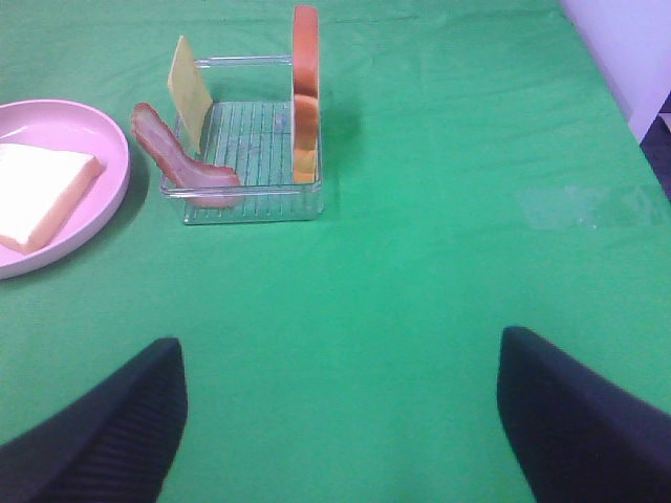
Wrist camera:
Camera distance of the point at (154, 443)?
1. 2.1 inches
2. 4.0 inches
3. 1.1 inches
2
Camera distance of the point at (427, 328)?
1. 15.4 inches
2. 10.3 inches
1
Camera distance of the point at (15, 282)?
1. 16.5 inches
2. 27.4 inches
1
